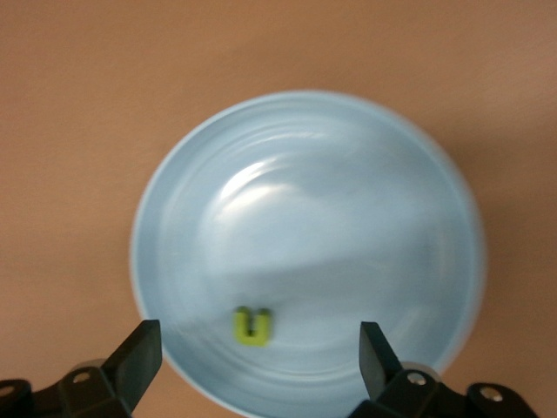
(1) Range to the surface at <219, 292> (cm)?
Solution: 22.0cm
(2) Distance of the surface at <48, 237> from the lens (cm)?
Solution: 23.2cm
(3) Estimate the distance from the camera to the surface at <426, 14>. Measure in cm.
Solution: 19.1cm
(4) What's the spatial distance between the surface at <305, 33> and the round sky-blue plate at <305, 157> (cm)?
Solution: 7.3cm
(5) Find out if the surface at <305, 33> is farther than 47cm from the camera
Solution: no
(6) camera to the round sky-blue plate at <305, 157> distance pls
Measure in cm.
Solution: 20.3cm
